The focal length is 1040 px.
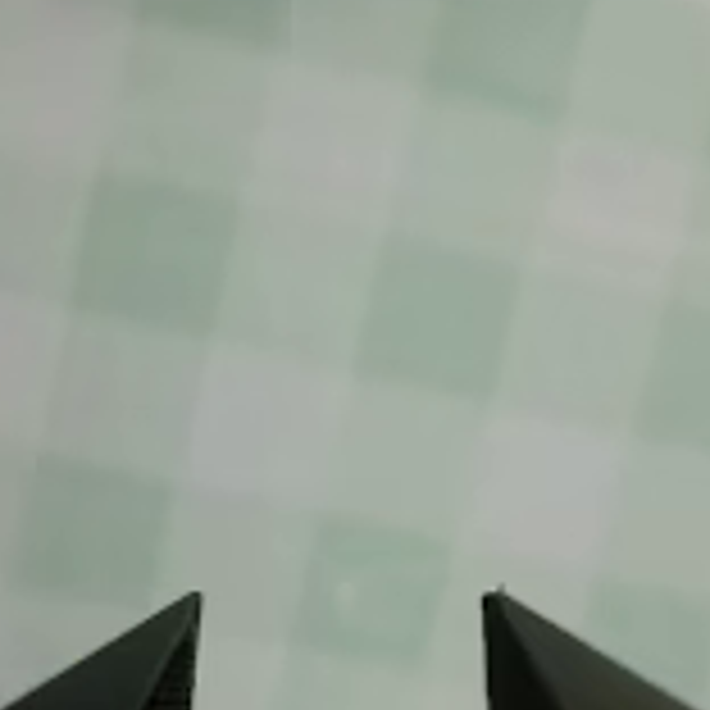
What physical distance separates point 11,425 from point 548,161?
168 mm

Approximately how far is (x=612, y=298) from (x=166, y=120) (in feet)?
0.439

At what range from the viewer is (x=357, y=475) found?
29.6cm

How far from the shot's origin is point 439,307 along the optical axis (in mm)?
296

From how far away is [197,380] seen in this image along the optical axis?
0.966ft

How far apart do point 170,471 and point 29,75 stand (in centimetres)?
11.5

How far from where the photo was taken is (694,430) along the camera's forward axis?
0.300 m

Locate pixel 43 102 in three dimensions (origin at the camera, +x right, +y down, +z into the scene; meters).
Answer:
(-0.085, -0.069, 0.289)

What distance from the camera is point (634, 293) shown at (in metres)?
0.299

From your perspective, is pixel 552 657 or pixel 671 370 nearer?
pixel 552 657

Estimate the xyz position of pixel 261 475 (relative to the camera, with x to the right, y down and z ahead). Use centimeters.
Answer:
(-2.7, 3.4, 29.5)

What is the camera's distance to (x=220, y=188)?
291 millimetres

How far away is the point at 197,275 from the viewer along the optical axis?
29.2cm

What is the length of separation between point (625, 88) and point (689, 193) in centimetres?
3.4

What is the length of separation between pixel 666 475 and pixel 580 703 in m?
0.169

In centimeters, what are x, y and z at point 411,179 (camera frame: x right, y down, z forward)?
(1.6, -4.9, 29.4)

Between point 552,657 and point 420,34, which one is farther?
point 420,34

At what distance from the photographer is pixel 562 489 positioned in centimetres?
29.9

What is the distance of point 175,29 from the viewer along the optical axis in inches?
11.43
